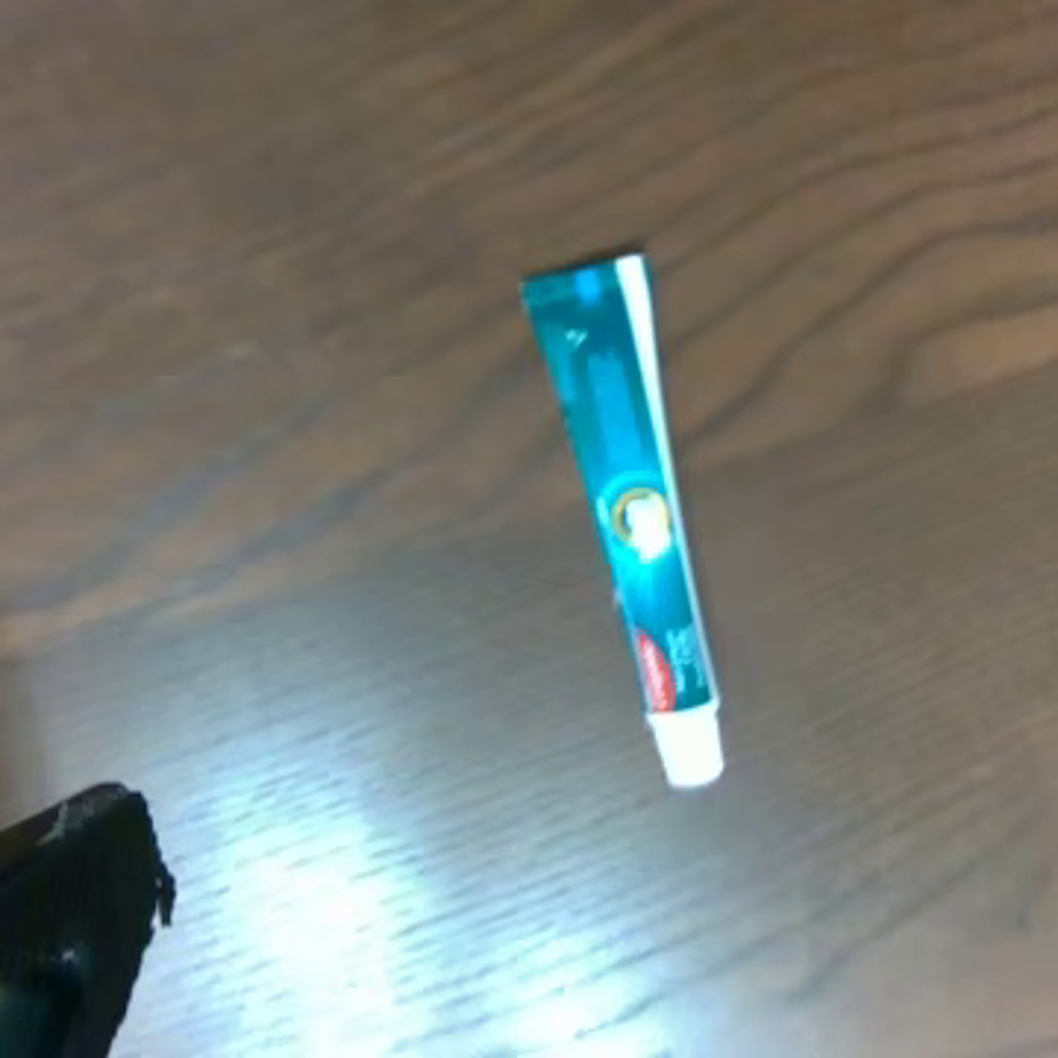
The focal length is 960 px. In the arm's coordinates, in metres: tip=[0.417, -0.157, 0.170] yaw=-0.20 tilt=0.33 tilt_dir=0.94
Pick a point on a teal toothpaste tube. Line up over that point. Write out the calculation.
Teal toothpaste tube: pixel (589, 304)
Spot straight below the gripper: (516, 567)
Offset right in the image ~ 0.020 m
Offset up in the image ~ 0.072 m
Image right, in the arm's axes = (cos(yaw), sin(yaw)) = (cos(-0.20), sin(-0.20)) = (0.980, -0.199)
Image up, in the arm's axes = (-sin(yaw), cos(yaw)) = (0.199, 0.980)
Move = offset right * image right + offset up * image up = 0.020 * (0.980, -0.199) + 0.072 * (0.199, 0.980) = (0.034, 0.067) m
New position = tip + move = (0.417, -0.157) + (0.034, 0.067) = (0.451, -0.090) m
Length of the move = sqrt(0.034**2 + 0.067**2) = 0.075 m
Already lined up (within 0.02 m)? 0.075 >= 0.02, so no
